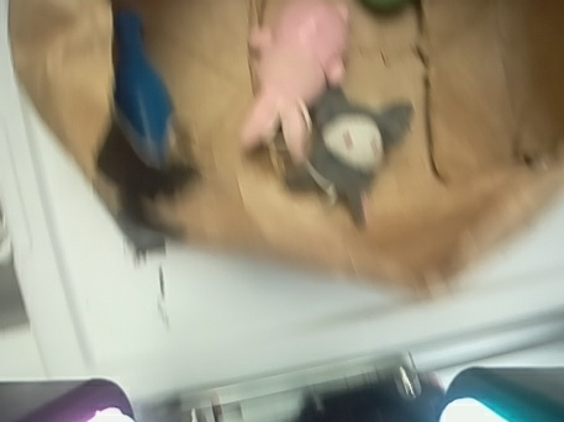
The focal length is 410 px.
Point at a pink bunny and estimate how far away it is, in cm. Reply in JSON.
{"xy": [299, 51], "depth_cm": 22.2}
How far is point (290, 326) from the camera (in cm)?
25.1
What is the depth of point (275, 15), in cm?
24.8
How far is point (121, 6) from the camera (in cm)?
24.2
